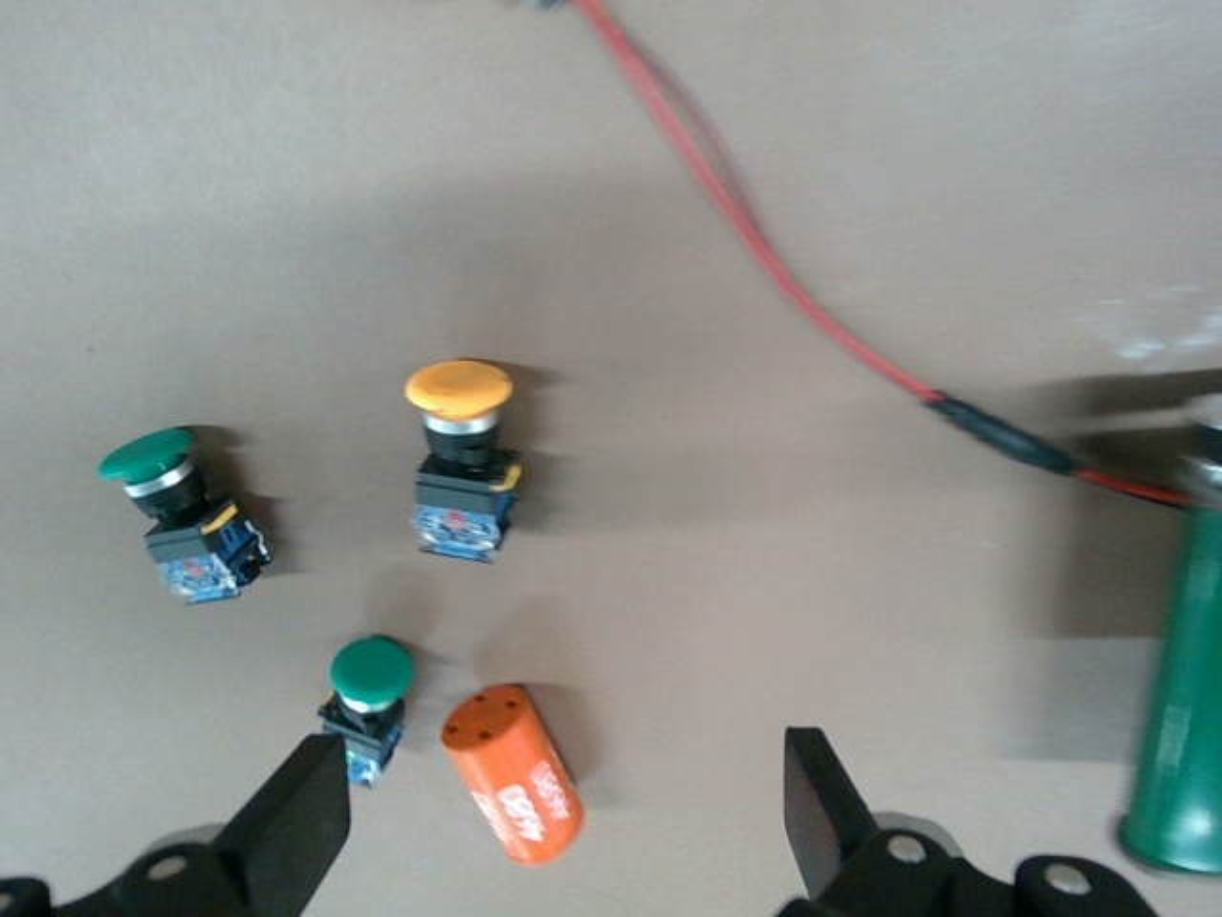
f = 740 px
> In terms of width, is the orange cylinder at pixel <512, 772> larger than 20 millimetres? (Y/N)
Y
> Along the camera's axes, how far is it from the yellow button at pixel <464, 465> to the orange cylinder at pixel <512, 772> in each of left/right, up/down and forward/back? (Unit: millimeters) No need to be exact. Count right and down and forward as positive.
(10, 147, 60)
